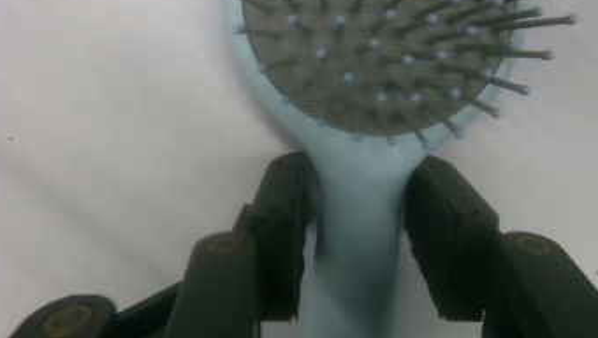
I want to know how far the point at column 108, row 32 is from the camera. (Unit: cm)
10.0
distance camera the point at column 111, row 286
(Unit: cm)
11.2
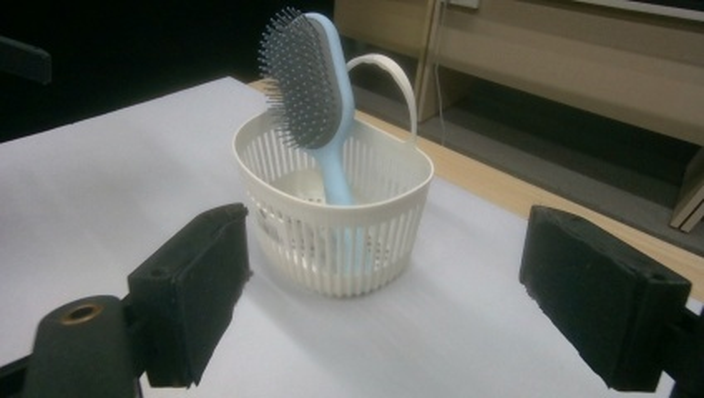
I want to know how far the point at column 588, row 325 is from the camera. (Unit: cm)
7.5
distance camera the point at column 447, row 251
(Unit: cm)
33.0
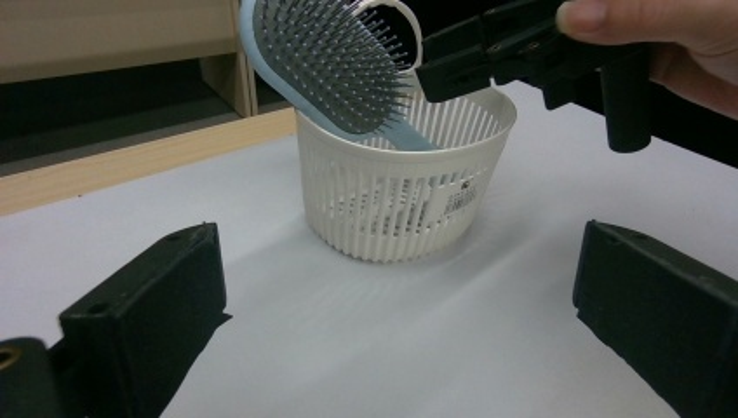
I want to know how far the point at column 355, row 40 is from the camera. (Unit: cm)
23.2
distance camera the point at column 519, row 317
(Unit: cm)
25.8
